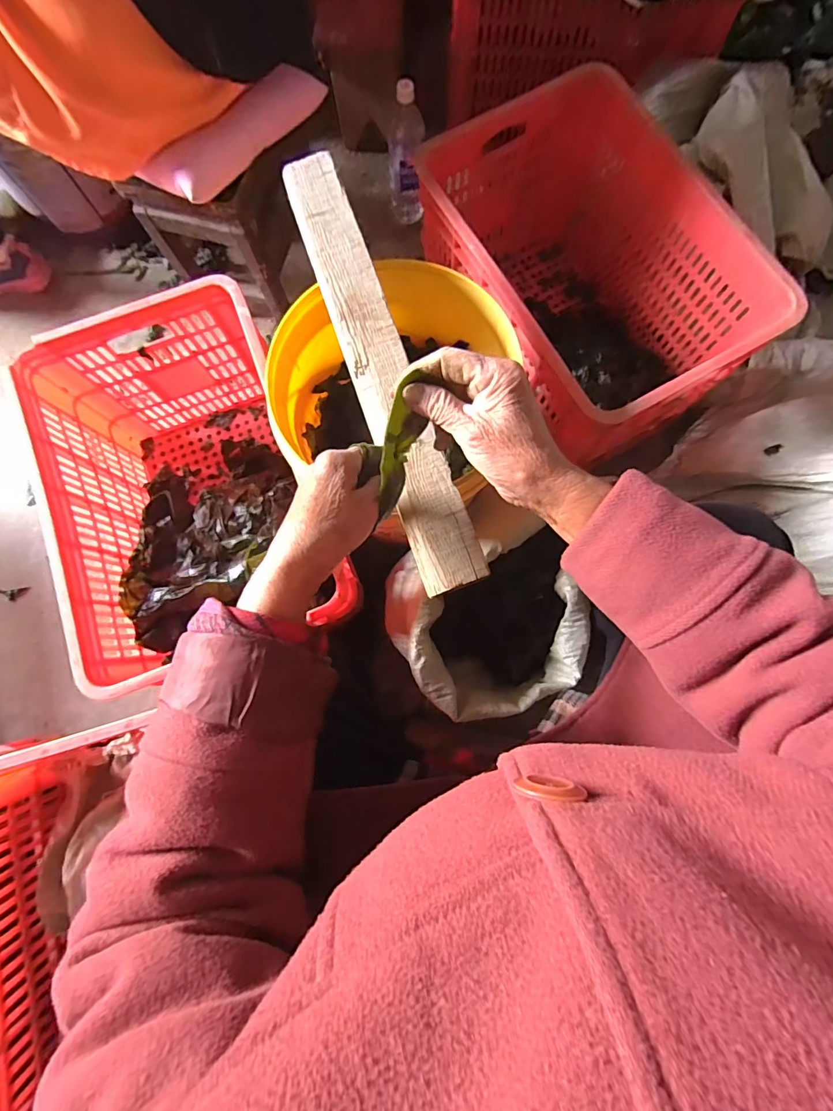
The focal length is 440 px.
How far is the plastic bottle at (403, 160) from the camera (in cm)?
89.4
